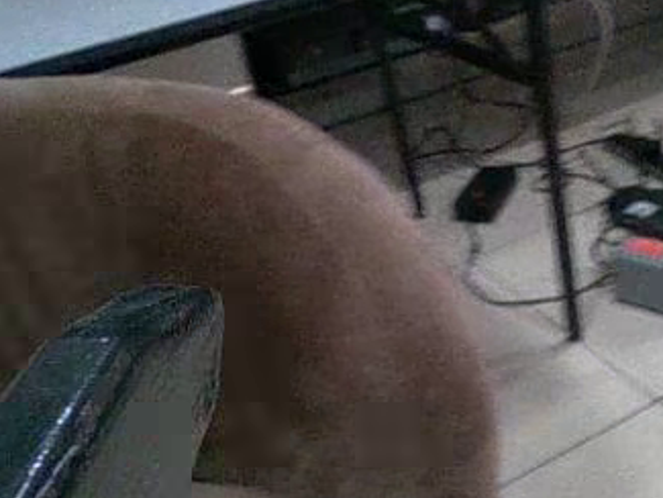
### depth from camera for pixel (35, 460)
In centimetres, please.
about 6.7 centimetres

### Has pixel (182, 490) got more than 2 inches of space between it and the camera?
yes

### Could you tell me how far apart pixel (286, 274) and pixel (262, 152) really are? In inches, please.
about 3.8 inches

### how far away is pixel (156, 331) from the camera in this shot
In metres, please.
about 0.082 metres

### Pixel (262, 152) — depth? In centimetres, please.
about 63.1 centimetres

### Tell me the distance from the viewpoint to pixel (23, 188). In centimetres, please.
about 67.2 centimetres

